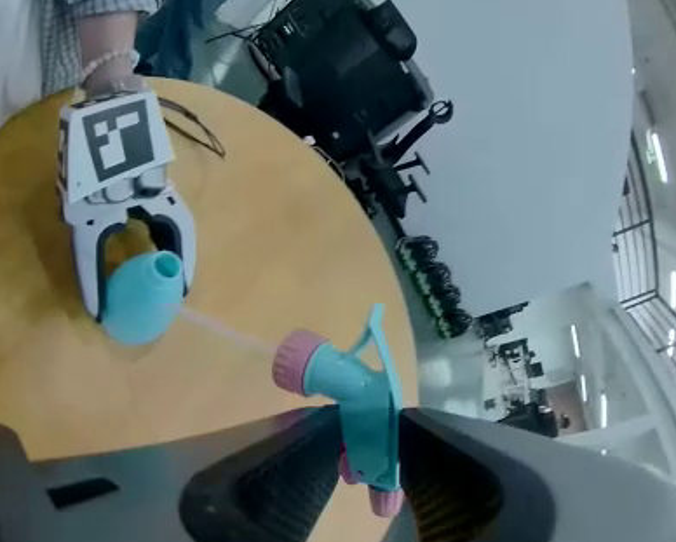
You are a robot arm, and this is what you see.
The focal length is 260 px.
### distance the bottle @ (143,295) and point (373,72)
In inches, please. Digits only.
65.2

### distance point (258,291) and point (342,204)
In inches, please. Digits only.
16.0

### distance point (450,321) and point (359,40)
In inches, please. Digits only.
108.3

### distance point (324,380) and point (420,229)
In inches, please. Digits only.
106.9

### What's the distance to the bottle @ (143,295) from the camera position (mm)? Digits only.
203

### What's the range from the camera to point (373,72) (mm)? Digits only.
1319

